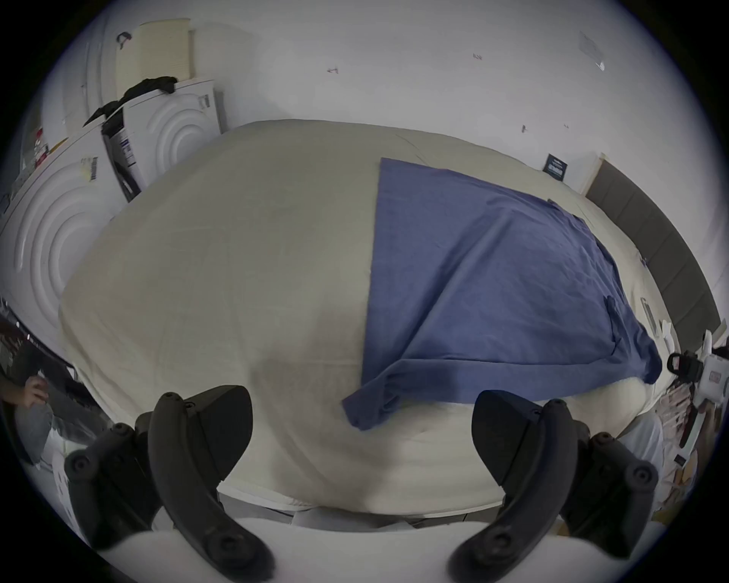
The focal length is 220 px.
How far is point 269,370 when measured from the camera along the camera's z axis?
0.159 m

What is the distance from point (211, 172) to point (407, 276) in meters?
0.526

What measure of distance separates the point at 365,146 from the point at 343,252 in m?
0.429

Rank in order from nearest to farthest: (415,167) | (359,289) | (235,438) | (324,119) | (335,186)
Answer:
(235,438)
(359,289)
(335,186)
(415,167)
(324,119)

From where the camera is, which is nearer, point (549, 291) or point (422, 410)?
point (422, 410)

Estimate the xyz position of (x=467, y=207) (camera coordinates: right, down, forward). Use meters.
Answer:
(0.181, -0.150, 0.333)

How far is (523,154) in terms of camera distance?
2.618 ft

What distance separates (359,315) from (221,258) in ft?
0.612

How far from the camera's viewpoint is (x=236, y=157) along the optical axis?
1.422ft

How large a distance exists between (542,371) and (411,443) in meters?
0.156

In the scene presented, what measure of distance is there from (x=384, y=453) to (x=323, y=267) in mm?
184

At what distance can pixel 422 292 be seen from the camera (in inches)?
8.54

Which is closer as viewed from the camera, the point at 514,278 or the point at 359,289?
the point at 359,289

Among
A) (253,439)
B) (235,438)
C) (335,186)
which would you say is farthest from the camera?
(335,186)

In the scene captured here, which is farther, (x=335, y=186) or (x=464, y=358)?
(x=335, y=186)

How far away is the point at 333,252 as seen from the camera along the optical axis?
242 millimetres

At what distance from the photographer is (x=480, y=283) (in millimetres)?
232

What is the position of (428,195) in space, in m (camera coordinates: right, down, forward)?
(0.110, -0.168, 0.340)

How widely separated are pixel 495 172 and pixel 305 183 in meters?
0.557

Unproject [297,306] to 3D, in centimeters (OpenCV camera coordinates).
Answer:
(-6.4, 1.4, 19.7)

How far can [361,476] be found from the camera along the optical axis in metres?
0.117

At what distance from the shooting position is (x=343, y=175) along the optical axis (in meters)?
0.363

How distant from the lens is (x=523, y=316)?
0.686 feet
